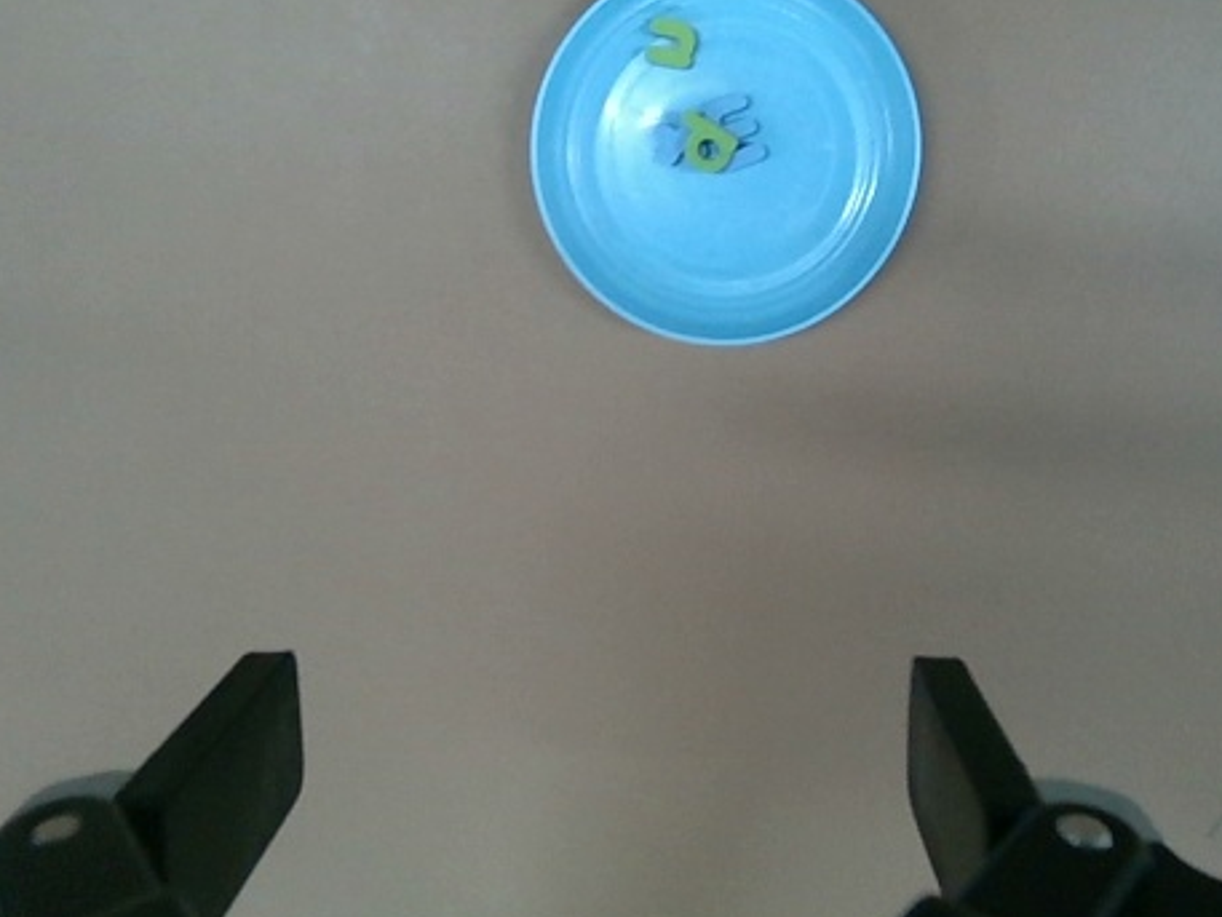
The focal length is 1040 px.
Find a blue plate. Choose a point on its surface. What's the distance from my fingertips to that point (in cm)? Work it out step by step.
Where the fingertips would meet: at (604, 716), depth ≈ 16.4 cm
Blue plate: at (728, 132), depth ≈ 53.4 cm
Ahead = object depth − fingertip depth = 53.4 − 16.4 = 37.0 cm
Right of the fingertips ≈ 4.1 cm
Down from the fingertips ≈ -16.1 cm
Total distance = √(ahead² + right² + down²) = √(37.0² + 4.1² + (-16.1)²) = 40.6 cm
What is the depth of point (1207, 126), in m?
0.55
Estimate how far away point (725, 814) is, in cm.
62.4
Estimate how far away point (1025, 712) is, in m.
0.61
